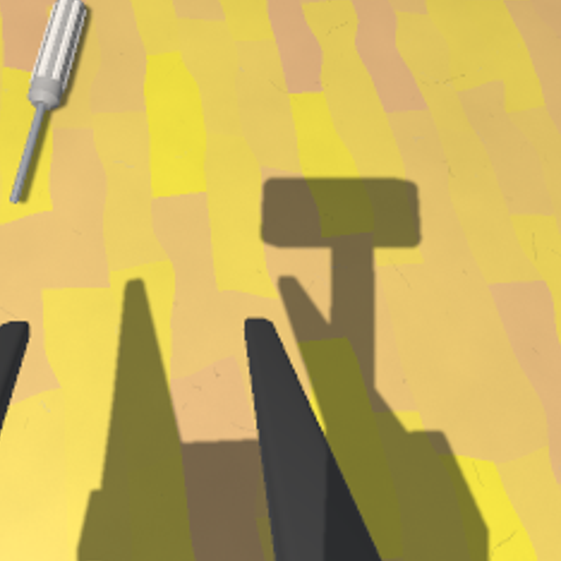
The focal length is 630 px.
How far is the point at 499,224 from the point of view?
0.27 meters

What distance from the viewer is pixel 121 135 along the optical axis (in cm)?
24.8

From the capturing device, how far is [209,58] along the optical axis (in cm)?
27.2

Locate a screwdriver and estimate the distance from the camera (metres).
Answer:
(51, 73), 0.236 metres

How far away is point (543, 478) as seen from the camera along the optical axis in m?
0.24
